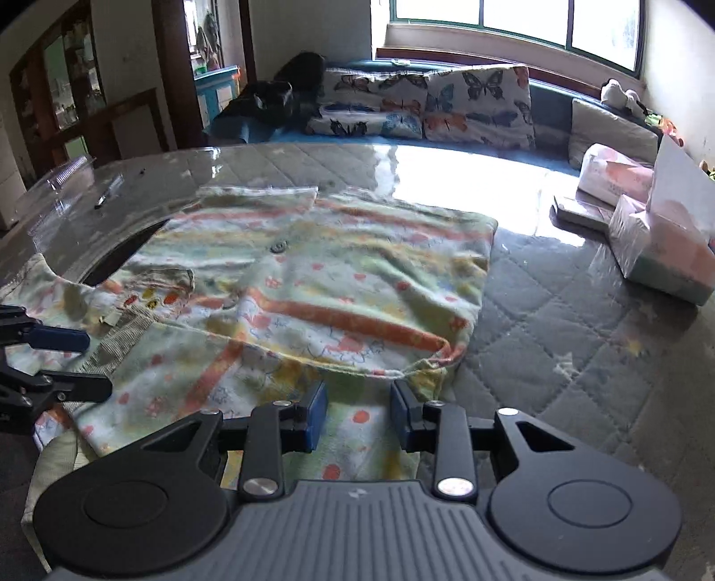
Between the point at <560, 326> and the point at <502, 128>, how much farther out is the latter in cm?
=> About 118.9 cm.
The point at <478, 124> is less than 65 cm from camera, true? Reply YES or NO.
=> NO
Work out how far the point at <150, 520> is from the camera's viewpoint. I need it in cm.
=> The depth is 3.9 cm.
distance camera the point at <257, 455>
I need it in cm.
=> I'd say 6.8 cm.
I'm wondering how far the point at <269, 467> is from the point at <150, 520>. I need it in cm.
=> Somewhere around 2.9 cm.
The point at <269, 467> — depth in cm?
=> The depth is 6.3 cm.
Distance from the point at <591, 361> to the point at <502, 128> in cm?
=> Estimated: 164.9 cm.
